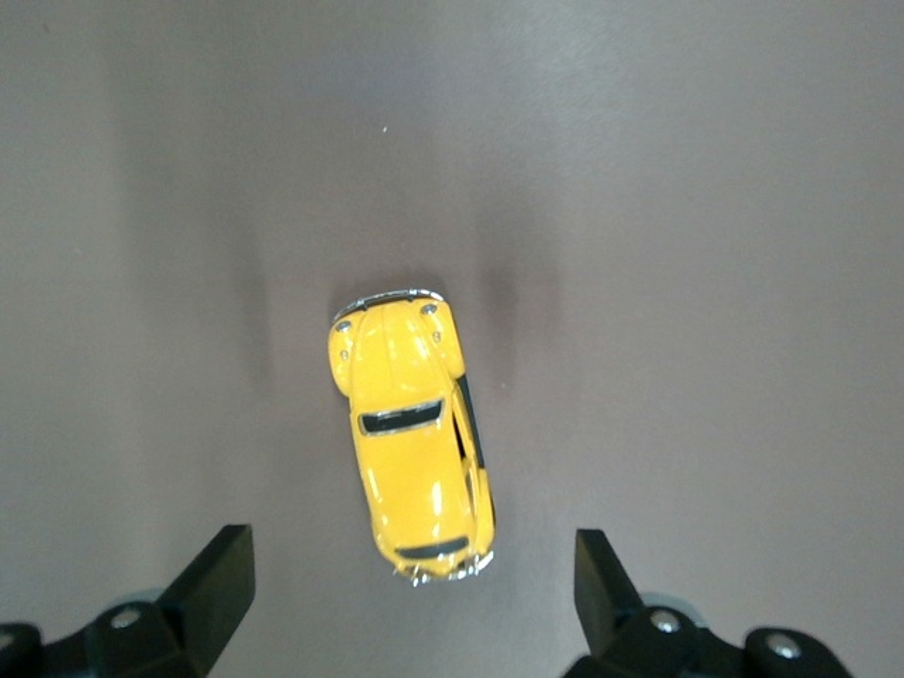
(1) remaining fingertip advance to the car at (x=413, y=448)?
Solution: 0.020 metres
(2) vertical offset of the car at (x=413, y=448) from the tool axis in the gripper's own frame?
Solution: 0.022 metres up
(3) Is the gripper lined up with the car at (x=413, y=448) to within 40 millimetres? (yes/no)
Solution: Yes
